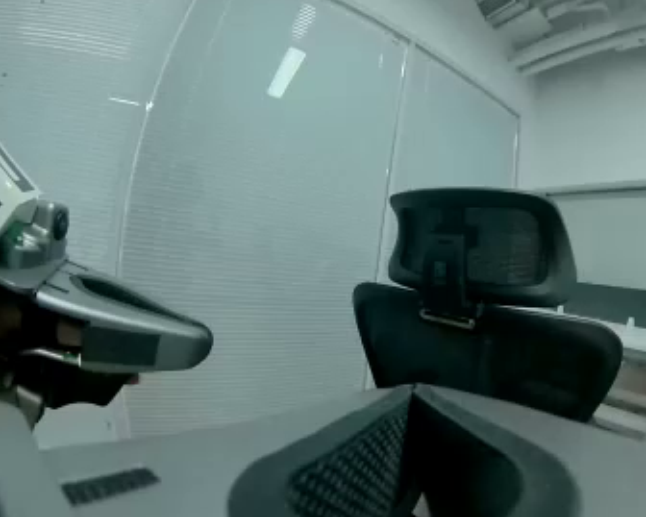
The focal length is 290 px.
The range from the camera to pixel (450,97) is 167.4 cm.
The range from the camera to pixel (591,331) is 28.7 cm.
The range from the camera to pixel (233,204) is 130.7 cm.
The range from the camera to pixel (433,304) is 41.5 cm.
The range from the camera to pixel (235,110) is 125.8 cm.
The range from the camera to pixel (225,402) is 136.1 cm.
